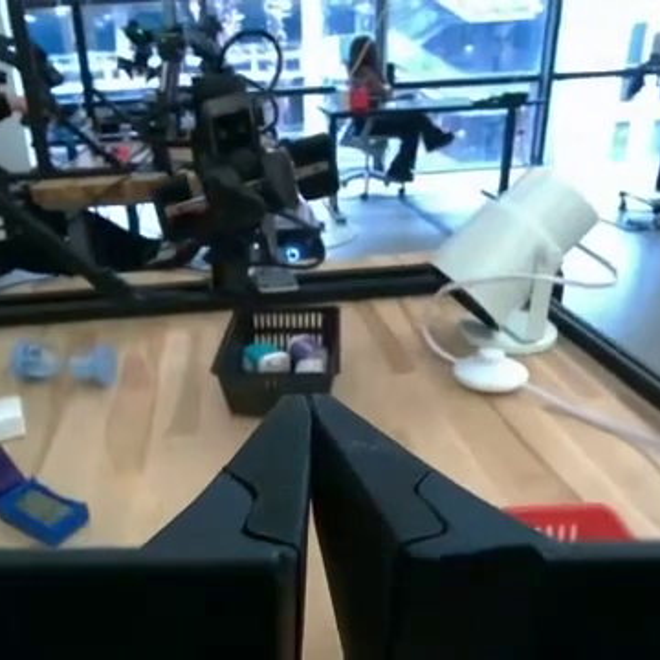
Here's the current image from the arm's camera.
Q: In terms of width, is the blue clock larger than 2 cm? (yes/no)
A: Yes
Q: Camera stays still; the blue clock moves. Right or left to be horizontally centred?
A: Right
